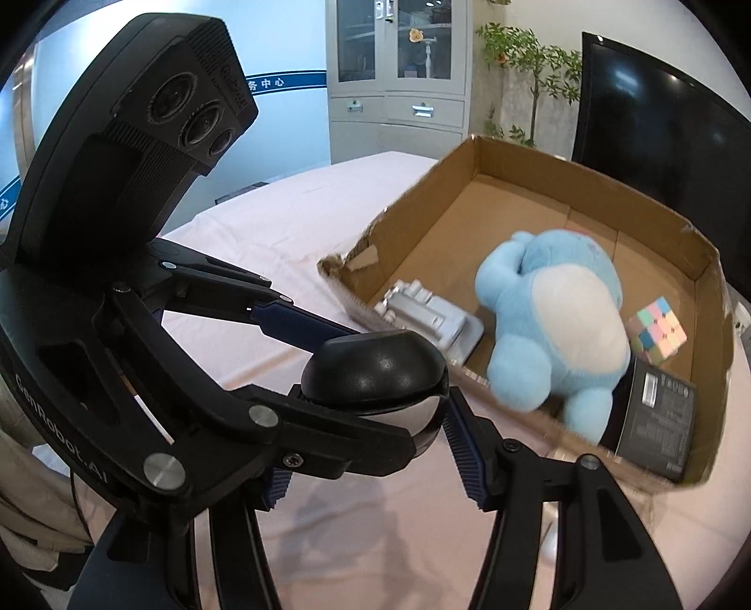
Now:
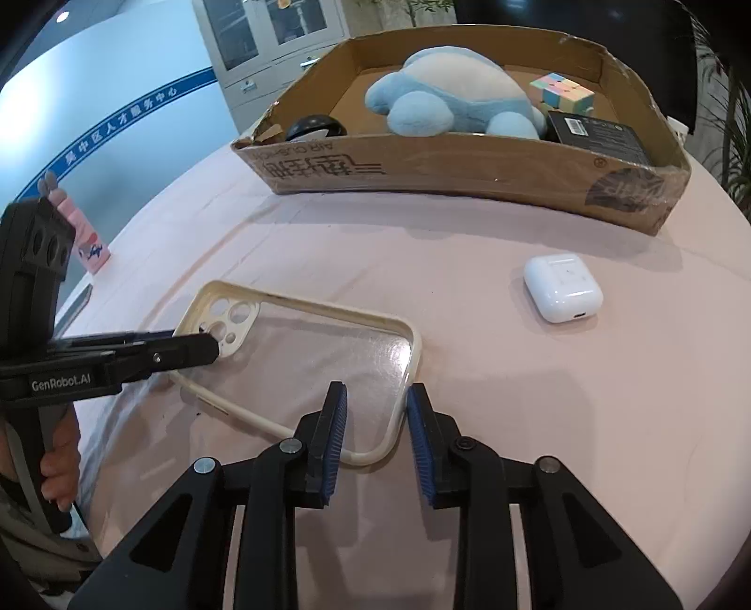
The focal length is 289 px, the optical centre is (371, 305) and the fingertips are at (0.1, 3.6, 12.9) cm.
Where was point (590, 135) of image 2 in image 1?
[656, 405]
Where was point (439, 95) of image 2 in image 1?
[549, 356]
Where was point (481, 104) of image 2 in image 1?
[582, 375]
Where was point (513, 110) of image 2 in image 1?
[605, 387]
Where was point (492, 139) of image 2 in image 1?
[569, 431]
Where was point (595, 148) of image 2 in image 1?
[651, 425]
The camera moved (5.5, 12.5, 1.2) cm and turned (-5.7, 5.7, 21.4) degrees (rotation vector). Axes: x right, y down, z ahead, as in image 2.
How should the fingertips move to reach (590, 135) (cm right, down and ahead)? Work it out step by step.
Same point in image 1: (656, 405)
Lens distortion: too large to triangulate
Depth ≈ 16.2 cm
Right of the camera ≈ 18.9 cm
Down from the camera ≈ -14.6 cm
Offset = (right, down, depth) - fingertips = (18.9, -14.6, 16.2) - (0.1, 3.6, 12.9) = (18.8, -18.2, 3.3) cm
Would closing now pinch that exact spot? no
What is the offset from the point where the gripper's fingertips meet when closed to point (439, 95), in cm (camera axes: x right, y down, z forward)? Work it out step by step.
Same point in image 1: (549, 356)
Lens distortion: too large to triangulate
Depth ≈ 16.4 cm
Right of the camera ≈ 4.8 cm
Down from the camera ≈ -15.1 cm
Offset = (right, down, depth) - fingertips = (4.8, -15.1, 16.4) - (0.1, 3.6, 12.9) = (4.7, -18.7, 3.5) cm
Would closing now pinch that exact spot? no
